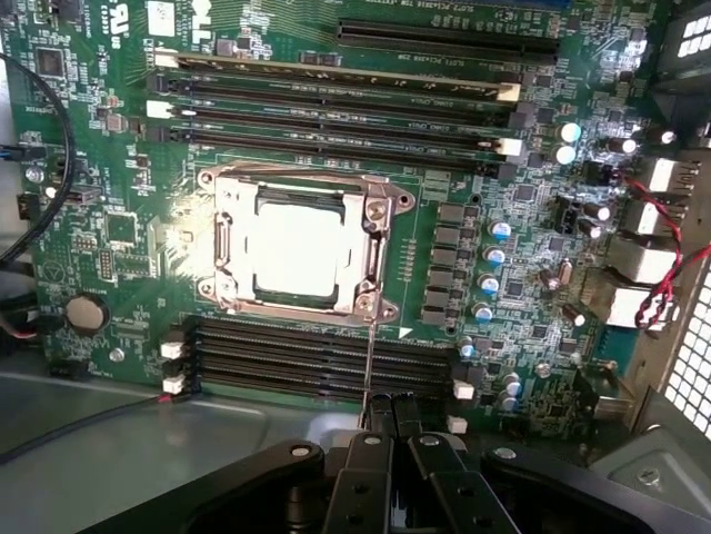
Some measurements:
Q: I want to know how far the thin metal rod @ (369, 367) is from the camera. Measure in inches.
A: That's 8.9 inches.
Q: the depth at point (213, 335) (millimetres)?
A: The camera is 234 millimetres from point (213, 335).
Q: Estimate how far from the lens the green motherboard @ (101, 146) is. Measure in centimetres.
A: Around 20.9 centimetres.
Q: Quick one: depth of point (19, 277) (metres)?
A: I'd say 0.252 metres.
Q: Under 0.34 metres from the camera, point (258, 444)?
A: Yes
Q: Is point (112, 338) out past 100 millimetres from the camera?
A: Yes
